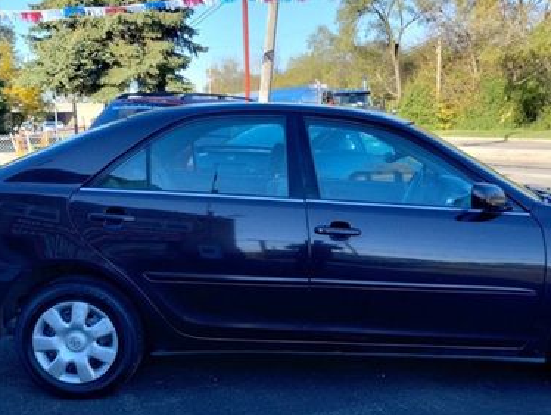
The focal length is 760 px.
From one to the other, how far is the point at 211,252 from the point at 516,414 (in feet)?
5.86

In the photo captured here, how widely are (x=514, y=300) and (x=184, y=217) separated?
5.88 feet

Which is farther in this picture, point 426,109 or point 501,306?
point 426,109

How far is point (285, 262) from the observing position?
3981mm

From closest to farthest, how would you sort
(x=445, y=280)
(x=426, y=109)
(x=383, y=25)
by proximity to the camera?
(x=445, y=280)
(x=426, y=109)
(x=383, y=25)

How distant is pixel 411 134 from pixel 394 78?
56.5 meters

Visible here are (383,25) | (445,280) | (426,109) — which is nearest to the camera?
(445,280)

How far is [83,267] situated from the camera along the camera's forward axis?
409 cm

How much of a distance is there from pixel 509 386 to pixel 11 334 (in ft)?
9.16

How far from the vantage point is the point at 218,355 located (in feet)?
15.8

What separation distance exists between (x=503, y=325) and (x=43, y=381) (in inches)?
97.1

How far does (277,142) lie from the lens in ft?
13.6

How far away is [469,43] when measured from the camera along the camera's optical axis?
140ft

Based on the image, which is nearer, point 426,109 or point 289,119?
point 289,119

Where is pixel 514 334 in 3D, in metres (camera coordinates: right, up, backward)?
(1.28, -0.68, -3.98)

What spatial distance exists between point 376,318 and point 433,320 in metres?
0.31

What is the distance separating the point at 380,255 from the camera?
12.9 feet

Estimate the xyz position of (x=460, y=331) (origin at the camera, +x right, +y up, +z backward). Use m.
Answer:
(0.99, -0.66, -4.00)

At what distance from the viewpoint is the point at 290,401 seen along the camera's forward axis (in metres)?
4.01

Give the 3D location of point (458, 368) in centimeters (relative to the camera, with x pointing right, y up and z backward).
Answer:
(111, -97, -450)

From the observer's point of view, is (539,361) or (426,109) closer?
(539,361)

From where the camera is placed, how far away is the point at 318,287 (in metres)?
3.97

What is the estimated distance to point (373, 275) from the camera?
3.94 metres
